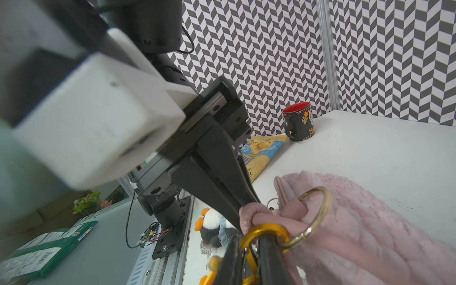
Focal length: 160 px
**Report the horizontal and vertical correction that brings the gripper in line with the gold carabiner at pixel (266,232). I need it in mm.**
16 to the right / 10 up

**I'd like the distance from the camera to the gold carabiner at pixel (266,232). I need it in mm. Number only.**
87

